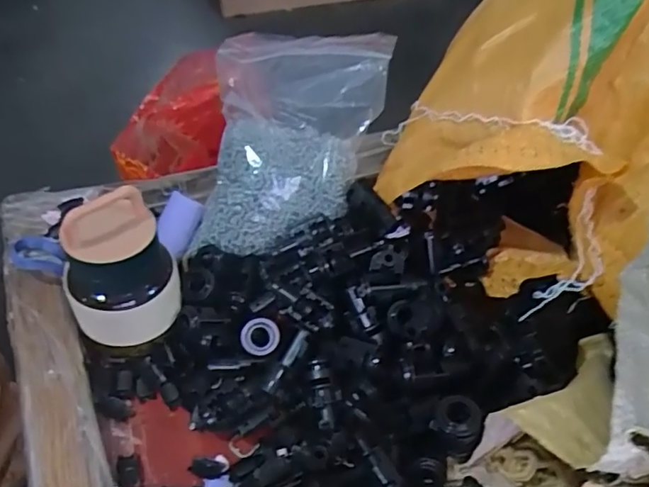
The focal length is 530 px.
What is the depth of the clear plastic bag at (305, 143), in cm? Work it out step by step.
Endpoints: (257, 34), (257, 253)
True span ≈ 18.5 cm
Apparent span = 253 − 34 = 219 px
Distance from the camera = focal length × true span / apparent span = 530 × 18.5 / 219 = 44.8 cm
